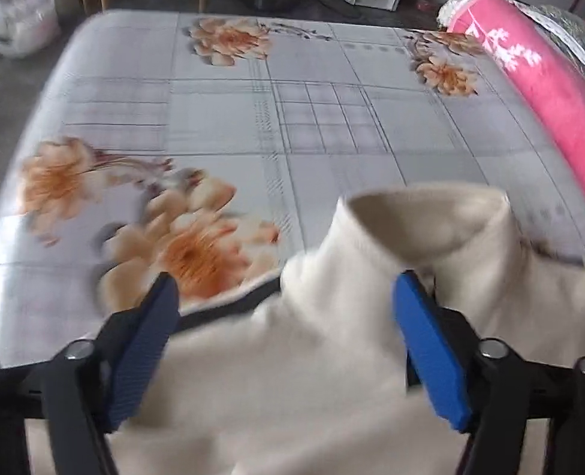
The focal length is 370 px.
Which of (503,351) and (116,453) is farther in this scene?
(116,453)

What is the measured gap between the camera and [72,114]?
0.276 metres

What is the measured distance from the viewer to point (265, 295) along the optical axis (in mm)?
214

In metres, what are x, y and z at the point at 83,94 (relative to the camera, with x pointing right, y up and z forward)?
(-0.200, 0.130, 0.290)

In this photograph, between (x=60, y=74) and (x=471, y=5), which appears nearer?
(x=60, y=74)

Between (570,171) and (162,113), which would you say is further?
(570,171)

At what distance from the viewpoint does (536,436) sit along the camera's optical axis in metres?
0.189

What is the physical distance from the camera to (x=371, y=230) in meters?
0.232

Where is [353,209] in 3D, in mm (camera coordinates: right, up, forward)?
(37, 17, 218)

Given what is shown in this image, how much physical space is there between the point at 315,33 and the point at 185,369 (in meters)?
0.409

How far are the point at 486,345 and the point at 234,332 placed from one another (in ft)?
0.491

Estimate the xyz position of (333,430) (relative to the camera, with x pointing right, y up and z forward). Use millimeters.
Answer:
(22, -104, 177)

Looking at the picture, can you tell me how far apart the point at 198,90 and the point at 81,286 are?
21.0 centimetres

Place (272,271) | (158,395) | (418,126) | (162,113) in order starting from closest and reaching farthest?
(158,395), (272,271), (162,113), (418,126)

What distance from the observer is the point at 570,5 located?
1589mm

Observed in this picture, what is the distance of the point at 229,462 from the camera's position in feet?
0.529

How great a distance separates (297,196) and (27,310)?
0.702 ft

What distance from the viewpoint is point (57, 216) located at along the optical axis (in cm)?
22.9

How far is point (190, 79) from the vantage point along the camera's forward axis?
326mm

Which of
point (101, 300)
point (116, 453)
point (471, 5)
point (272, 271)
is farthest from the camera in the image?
point (471, 5)

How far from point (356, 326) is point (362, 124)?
0.207 metres

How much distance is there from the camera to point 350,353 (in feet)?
0.675

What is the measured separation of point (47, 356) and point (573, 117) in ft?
2.093
